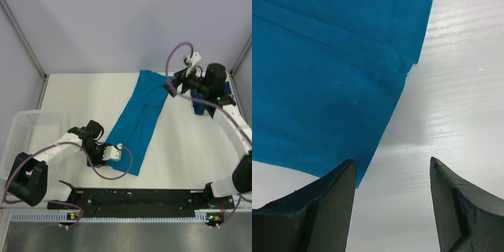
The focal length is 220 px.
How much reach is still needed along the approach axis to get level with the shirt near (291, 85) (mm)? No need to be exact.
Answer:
That'd be 36 millimeters.
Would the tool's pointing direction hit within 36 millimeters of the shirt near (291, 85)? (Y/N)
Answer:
N.
